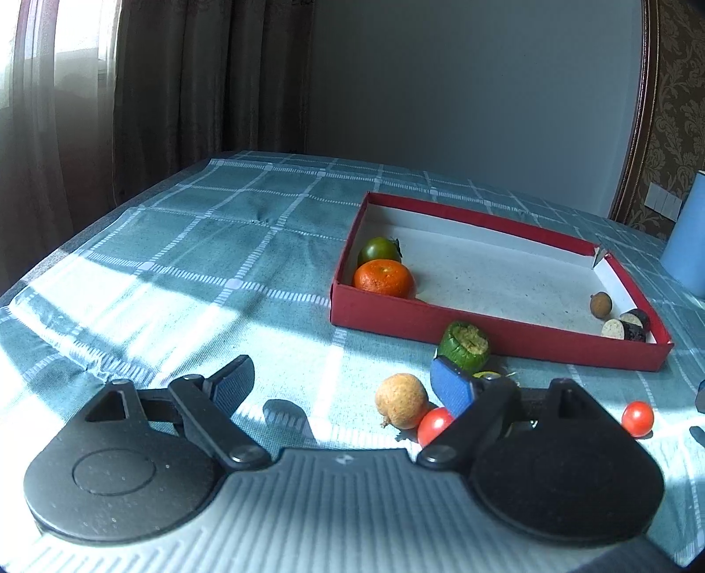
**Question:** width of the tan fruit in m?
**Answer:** The tan fruit: about 0.026 metres.

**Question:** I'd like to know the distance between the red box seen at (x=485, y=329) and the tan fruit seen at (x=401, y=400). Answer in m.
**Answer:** About 0.083 metres.

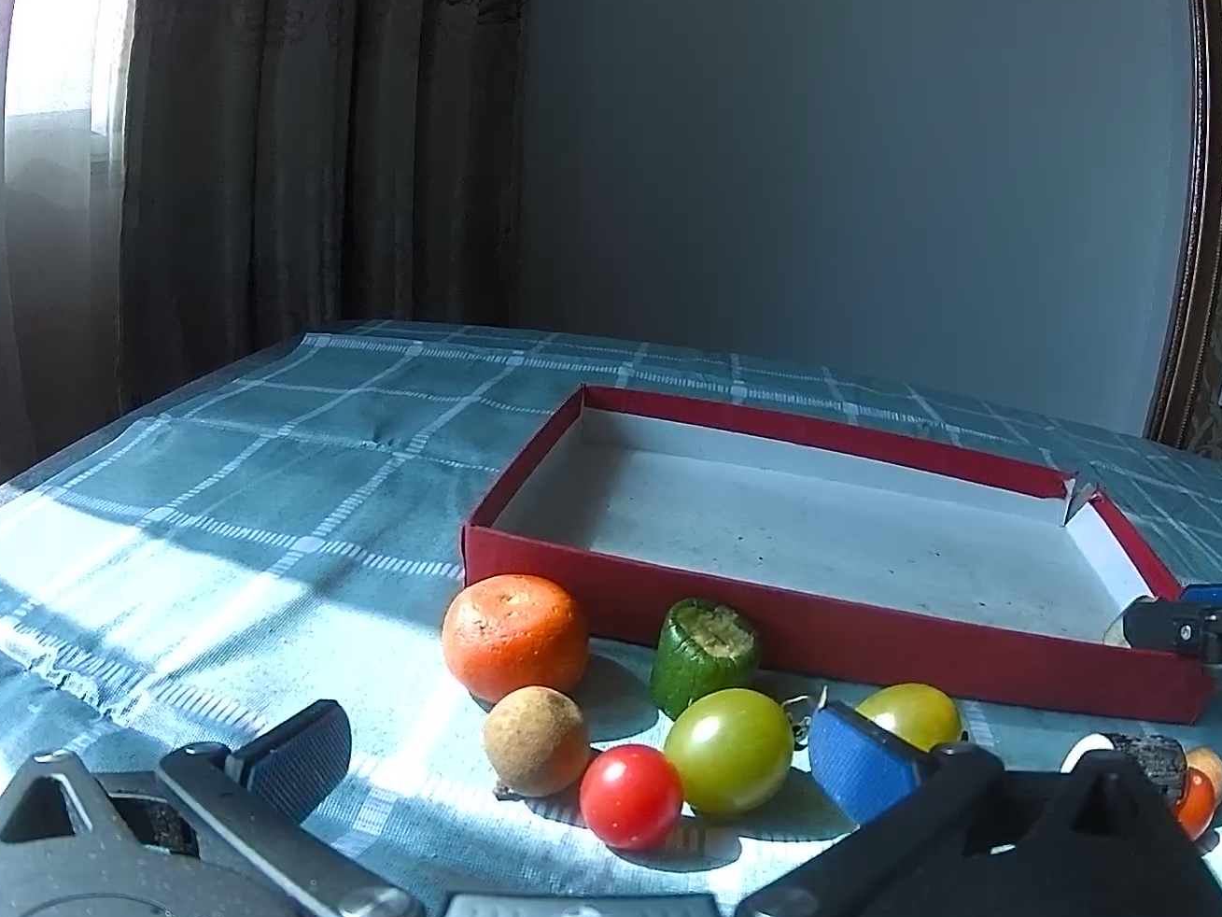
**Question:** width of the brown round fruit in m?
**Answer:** The brown round fruit: about 0.027 metres.

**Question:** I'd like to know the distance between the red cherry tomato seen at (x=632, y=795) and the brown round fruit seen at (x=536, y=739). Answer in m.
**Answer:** About 0.030 metres.

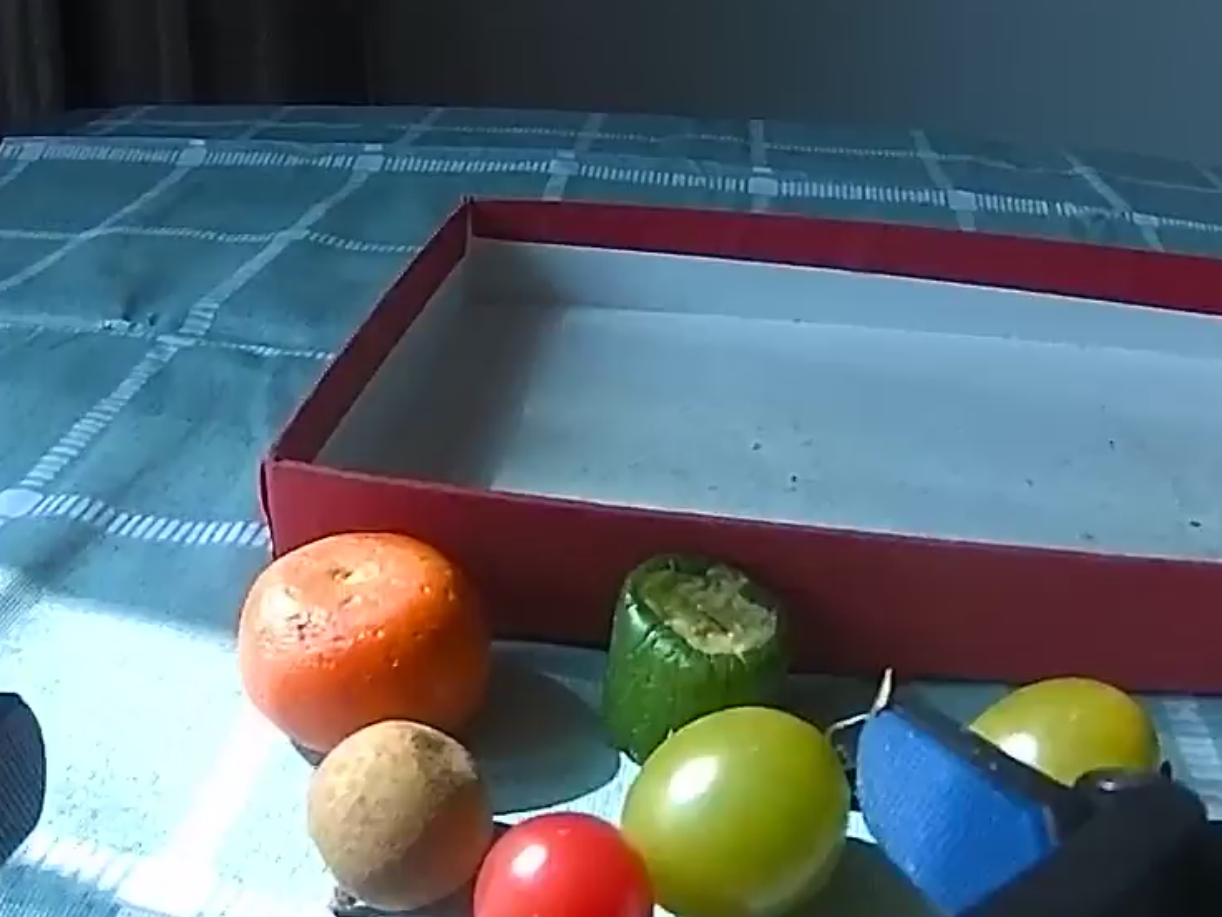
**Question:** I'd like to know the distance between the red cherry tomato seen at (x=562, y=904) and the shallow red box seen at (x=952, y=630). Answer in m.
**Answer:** About 0.104 metres.

